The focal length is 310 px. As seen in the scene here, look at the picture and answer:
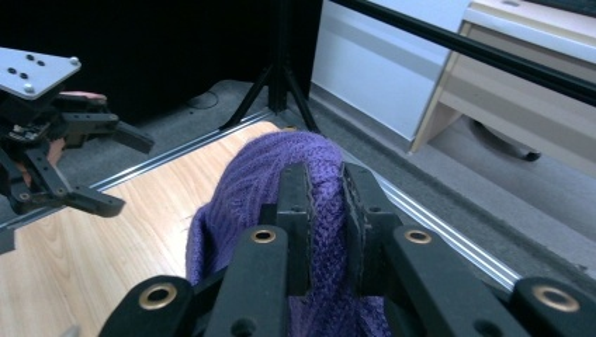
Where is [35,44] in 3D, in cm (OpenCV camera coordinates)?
(-94.6, -44.9, 109.8)

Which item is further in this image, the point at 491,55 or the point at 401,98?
the point at 401,98

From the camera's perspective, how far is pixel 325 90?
6.038 ft

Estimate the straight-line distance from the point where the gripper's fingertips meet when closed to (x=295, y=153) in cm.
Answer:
2.4

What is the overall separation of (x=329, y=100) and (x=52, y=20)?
1.313 m

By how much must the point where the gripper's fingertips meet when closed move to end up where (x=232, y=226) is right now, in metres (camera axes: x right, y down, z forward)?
(-0.037, 0.019, 0.020)

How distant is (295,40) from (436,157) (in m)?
0.929

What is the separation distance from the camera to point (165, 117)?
67.08 inches

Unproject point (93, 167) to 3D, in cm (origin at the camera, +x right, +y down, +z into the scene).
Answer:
(-95.0, -0.2, 141.3)

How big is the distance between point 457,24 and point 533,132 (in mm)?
505

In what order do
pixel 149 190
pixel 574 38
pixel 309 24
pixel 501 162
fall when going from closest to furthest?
1. pixel 149 190
2. pixel 574 38
3. pixel 309 24
4. pixel 501 162

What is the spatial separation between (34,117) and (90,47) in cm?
123.9

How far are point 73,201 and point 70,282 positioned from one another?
0.275 metres

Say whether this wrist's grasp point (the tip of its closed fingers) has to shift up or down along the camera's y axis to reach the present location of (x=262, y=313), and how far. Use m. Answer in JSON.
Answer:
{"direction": "down", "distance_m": 0.017}

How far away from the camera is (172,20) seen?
1.376 meters

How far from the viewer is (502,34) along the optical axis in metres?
1.074

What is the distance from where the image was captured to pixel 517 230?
127.0 centimetres

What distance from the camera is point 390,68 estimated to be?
146.0cm

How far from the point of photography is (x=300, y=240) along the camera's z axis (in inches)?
3.07

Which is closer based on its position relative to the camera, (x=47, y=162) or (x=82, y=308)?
(x=47, y=162)

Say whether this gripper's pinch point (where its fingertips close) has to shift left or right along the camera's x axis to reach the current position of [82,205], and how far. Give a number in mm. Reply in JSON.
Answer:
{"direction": "left", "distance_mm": 188}

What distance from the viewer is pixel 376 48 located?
1469 mm

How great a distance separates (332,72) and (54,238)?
5.064 ft

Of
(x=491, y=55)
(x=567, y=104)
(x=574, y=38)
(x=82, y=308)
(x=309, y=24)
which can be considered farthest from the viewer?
(x=309, y=24)

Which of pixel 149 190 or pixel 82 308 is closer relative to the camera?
pixel 82 308

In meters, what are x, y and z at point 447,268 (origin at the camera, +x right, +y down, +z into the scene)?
(0.029, 0.020, 0.059)

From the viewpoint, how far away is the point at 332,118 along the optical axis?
176.3cm
